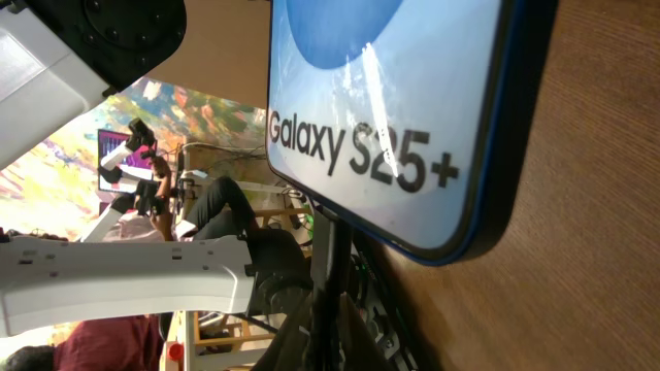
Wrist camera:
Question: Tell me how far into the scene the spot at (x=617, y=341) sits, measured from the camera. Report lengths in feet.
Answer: Roughly 0.7 feet.

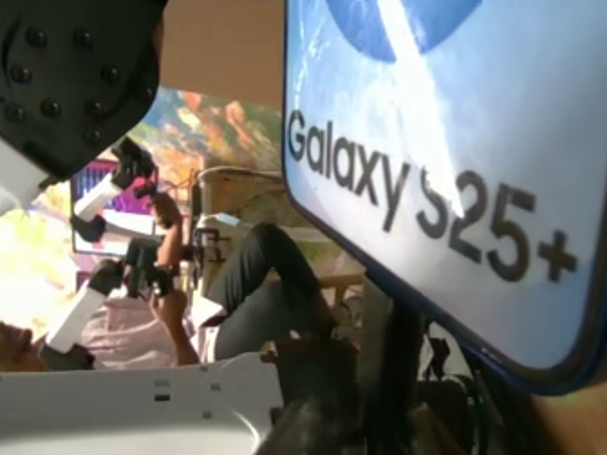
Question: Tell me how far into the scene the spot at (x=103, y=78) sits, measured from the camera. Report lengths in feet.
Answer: Roughly 0.7 feet.

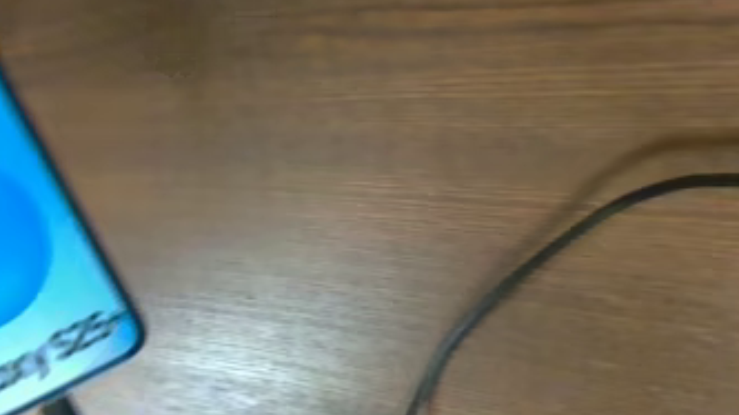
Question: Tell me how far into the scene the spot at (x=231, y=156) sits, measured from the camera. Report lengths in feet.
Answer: Roughly 1.3 feet.

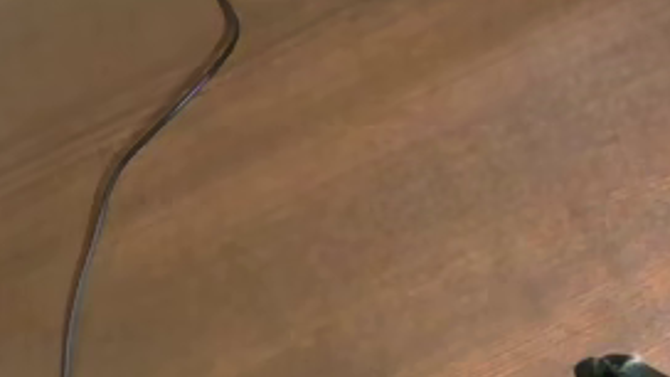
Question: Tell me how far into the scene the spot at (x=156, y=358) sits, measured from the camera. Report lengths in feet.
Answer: Roughly 1.6 feet.

